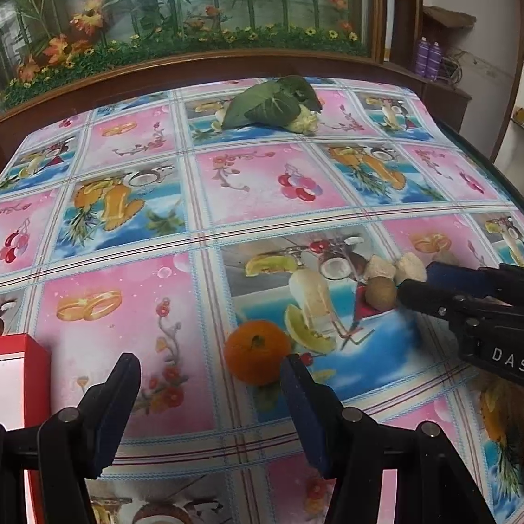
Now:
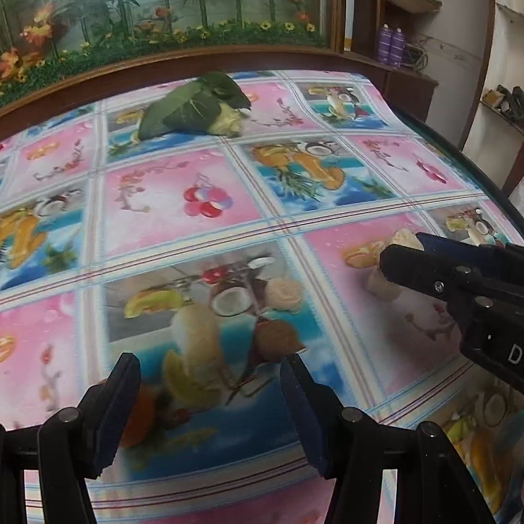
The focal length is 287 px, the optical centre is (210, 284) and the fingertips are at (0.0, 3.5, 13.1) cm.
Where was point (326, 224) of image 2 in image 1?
[397, 216]
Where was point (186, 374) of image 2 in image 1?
[306, 325]
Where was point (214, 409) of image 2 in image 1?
[332, 353]
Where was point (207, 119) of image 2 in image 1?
[287, 117]
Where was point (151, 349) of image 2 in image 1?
[272, 303]
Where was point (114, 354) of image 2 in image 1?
[238, 307]
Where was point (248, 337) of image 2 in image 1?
[352, 297]
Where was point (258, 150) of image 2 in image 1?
[332, 150]
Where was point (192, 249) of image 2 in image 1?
[296, 225]
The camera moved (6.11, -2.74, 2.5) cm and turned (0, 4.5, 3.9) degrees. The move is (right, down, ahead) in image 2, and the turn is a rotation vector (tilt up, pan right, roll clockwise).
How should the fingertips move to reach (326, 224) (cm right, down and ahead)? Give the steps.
In image 1: (397, 216)
Lens distortion: too large to triangulate
Depth ≈ 20.7 cm
Right of the camera ≈ 9.0 cm
Down from the camera ≈ -4.6 cm
Offset = (right, down, depth) - fingertips = (9.0, -4.6, 20.7) - (0.0, 3.5, 13.1) = (9.0, -8.1, 7.6) cm
Would the fingertips close on that exact spot? no
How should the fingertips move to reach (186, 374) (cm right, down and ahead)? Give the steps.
In image 1: (306, 325)
Lens distortion: small
With the camera's turn undone = (306, 325) rotated by (0, -4.5, -3.9) degrees = (284, 318)
Shift in x = 284 - 186 = 98 px
Pixels from centre = 284 - 210 = 74 px
Depth = (focal length * move right - pixels from centre * move ahead) / shift = (287 * 6.11 - 74 * 2.5) / 98 = (1753.57 - 185) / 98 = 1568.57 / 98 = 16.0 cm
Right of the camera ≈ -1.4 cm
Down from the camera ≈ 5.2 cm
Offset = (right, down, depth) - fingertips = (-1.4, 5.2, 16.0) - (0.0, 3.5, 13.1) = (-1.4, 1.7, 2.9) cm
Would the fingertips close on that exact spot? no
